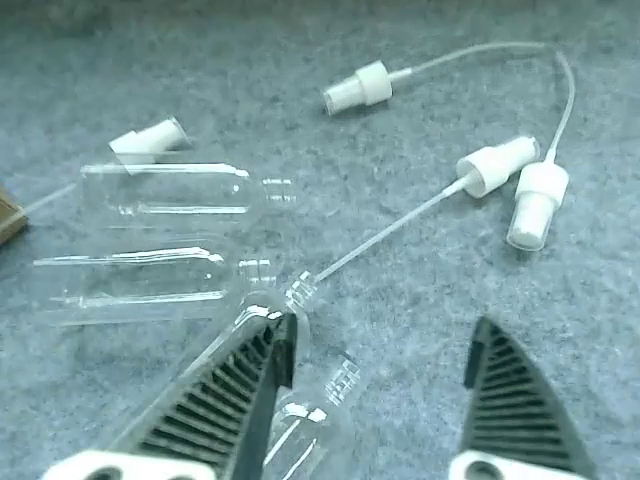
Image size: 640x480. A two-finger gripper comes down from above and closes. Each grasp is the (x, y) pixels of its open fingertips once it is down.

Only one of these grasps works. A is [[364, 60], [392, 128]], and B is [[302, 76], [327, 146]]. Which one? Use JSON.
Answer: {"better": "A", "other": "slips"}

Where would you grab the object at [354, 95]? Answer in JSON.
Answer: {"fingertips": [[346, 75], [371, 123]]}

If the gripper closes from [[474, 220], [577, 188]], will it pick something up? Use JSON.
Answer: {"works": true}

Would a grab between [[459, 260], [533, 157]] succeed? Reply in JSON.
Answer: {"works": false, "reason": "finger_hits_object"}

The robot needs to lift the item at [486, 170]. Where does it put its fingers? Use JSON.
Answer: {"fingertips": [[447, 161], [557, 257]]}

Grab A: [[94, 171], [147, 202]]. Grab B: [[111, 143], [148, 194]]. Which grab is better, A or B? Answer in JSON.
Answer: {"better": "B", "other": "slips"}

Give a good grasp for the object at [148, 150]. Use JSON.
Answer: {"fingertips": [[138, 120], [176, 186]]}

